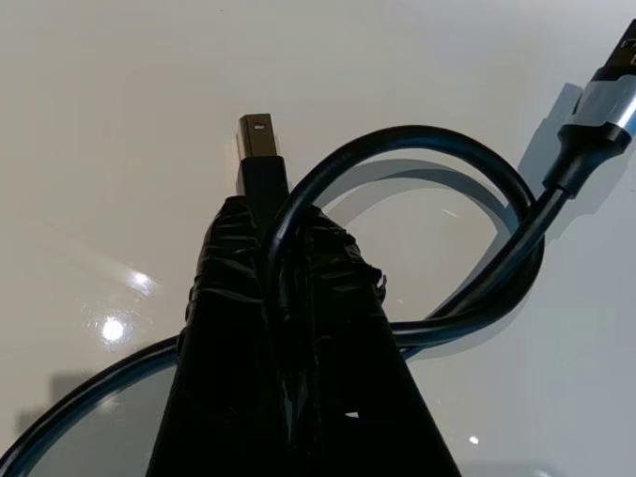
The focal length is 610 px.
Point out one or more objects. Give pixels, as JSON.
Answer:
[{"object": "black USB cable", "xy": [507, 176]}, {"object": "square plug", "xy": [259, 152]}]

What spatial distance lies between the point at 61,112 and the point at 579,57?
0.143 m

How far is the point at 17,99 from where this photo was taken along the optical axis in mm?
152

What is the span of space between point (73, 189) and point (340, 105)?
0.074 meters

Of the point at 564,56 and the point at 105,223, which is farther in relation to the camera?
the point at 564,56

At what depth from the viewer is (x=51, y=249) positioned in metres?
0.143

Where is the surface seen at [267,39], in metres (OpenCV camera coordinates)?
(-0.015, -0.055, 0.169)

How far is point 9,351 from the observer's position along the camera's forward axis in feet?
0.445

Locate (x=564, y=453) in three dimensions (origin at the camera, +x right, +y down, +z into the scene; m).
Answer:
(0.057, 0.051, 0.152)

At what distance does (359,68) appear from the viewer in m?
0.170

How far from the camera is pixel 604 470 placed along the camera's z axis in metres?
0.153

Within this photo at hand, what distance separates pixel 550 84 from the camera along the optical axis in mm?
177

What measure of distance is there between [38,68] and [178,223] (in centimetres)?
5.8

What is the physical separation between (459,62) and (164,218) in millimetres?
92

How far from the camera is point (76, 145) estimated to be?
0.496ft

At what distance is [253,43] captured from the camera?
168mm

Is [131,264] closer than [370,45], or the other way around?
[131,264]
